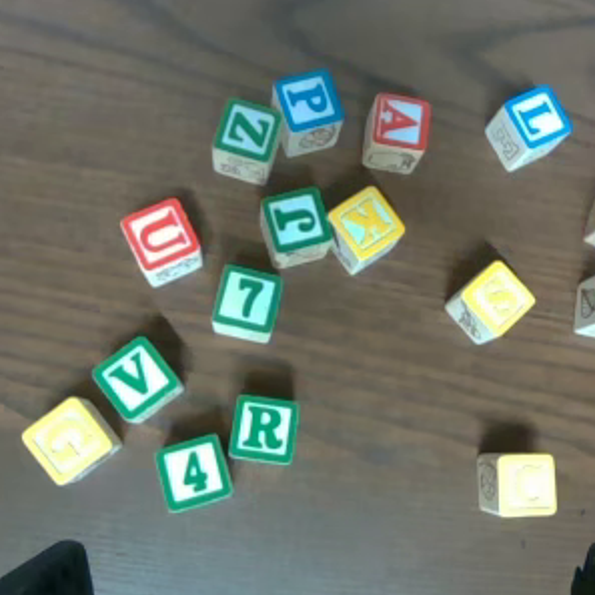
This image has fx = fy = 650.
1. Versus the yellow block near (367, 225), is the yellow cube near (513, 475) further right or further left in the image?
Right
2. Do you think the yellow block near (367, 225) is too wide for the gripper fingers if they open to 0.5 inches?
Yes
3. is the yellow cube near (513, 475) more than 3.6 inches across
No
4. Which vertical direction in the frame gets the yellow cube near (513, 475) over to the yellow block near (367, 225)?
Up
